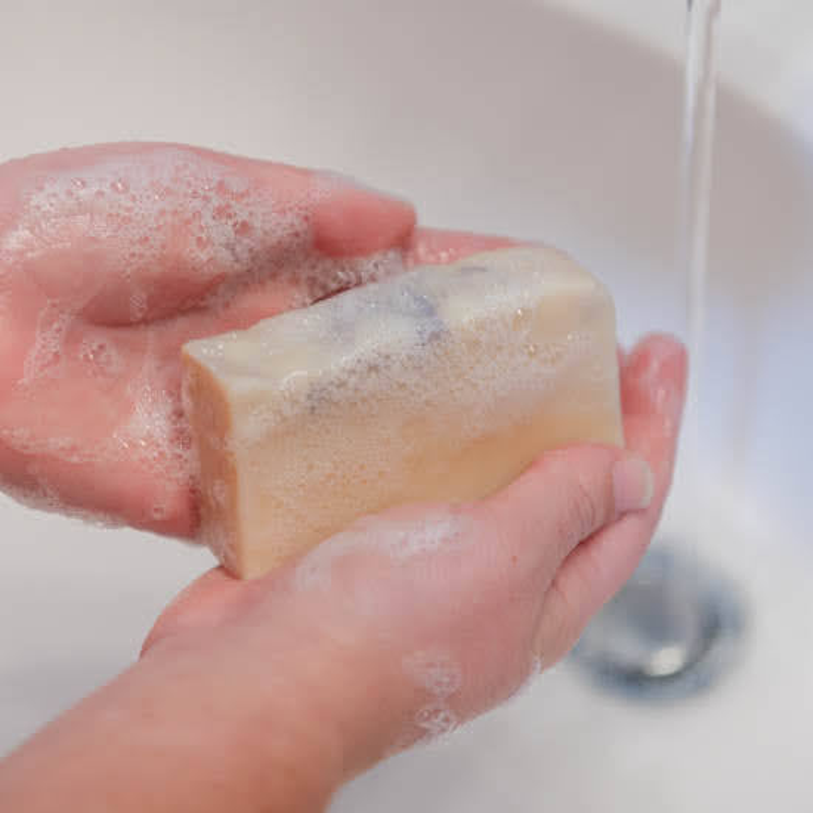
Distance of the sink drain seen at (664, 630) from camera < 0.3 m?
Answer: Nope.
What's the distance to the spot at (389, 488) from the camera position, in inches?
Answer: Depth: 17.4 in.
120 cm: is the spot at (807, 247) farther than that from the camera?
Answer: Nope.
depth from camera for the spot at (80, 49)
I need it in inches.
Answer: Looks like 22.9 in.
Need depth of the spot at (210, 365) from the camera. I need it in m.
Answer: Looks like 0.423 m.
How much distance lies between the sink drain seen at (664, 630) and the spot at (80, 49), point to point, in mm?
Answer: Just about 279 mm.
